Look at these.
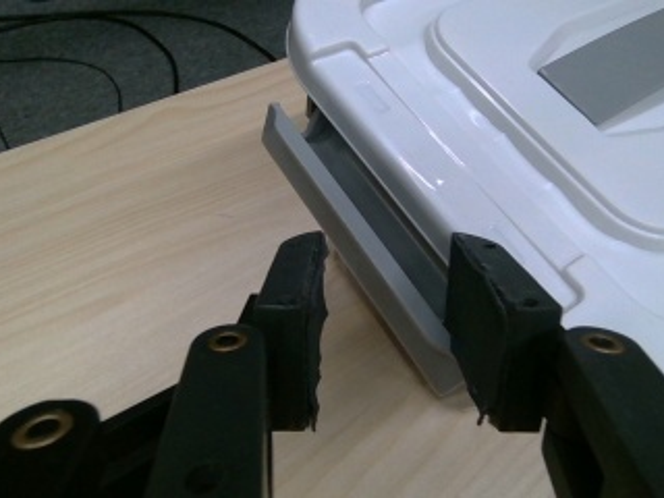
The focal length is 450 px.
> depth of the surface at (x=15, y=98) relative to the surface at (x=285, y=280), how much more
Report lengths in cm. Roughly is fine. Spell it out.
One hundred one centimetres
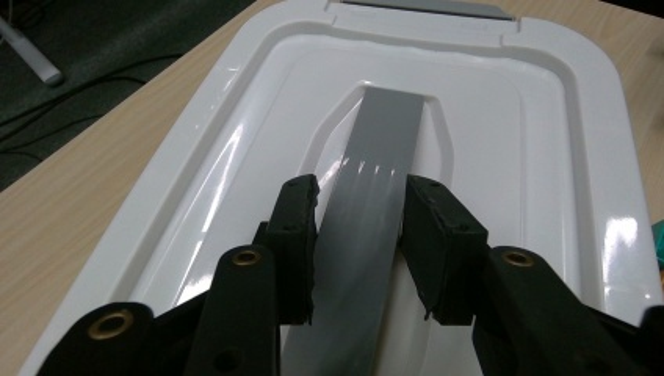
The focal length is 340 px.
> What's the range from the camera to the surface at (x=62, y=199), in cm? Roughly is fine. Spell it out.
Twenty-nine centimetres
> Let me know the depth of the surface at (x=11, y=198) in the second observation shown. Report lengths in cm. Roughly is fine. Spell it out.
Twenty-nine centimetres
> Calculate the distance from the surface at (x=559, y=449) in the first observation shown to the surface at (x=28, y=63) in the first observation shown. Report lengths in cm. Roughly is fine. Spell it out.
One hundred forty-four centimetres
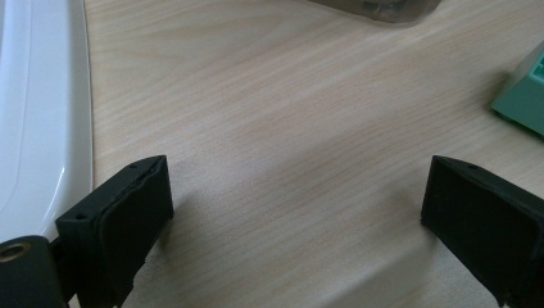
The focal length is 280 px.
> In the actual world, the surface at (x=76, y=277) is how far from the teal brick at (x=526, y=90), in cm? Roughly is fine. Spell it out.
Fifteen centimetres
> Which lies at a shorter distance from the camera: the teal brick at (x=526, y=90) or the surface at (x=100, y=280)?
The surface at (x=100, y=280)
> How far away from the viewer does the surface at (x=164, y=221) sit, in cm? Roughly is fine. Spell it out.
Nine centimetres
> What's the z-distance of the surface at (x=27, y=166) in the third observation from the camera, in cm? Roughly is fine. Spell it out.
Ten centimetres
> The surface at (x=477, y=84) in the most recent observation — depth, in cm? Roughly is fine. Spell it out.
Thirteen centimetres
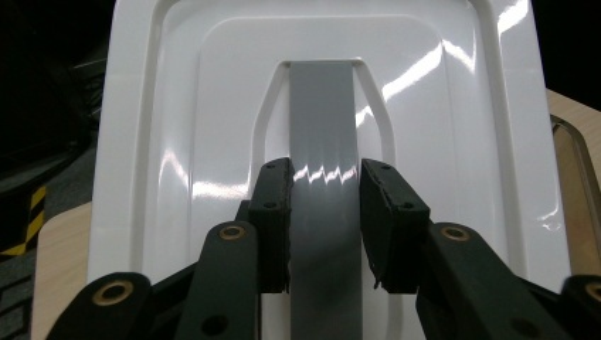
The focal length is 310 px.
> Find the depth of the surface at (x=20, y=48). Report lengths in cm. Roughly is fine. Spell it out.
One hundred seventeen centimetres
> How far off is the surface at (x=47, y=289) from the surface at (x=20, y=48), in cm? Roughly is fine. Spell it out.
One hundred twenty-nine centimetres
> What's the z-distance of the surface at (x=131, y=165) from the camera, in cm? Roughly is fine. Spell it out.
Eleven centimetres
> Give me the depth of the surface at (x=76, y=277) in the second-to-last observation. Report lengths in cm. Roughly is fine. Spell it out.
Six centimetres
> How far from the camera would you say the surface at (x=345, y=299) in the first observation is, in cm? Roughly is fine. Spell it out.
Twenty-three centimetres
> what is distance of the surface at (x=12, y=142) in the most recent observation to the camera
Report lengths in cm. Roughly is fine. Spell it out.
One hundred thirty-one centimetres
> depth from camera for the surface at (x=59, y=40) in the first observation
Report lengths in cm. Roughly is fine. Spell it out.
One hundred twenty centimetres
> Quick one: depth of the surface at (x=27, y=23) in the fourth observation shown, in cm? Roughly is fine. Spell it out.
One hundred thirty-four centimetres
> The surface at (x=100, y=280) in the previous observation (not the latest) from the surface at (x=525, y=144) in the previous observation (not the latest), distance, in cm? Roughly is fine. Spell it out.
Fifteen centimetres
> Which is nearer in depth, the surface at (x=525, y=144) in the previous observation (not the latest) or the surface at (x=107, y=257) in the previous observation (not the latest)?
The surface at (x=107, y=257) in the previous observation (not the latest)
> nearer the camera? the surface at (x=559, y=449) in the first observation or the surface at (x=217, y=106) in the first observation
The surface at (x=559, y=449) in the first observation
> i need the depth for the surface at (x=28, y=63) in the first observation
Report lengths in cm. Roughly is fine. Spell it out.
One hundred fifteen centimetres
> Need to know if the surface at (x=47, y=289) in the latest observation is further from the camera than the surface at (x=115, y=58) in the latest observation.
Yes
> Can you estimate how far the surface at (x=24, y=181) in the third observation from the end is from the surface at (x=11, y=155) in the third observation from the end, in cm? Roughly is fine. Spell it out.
One hundred nineteen centimetres
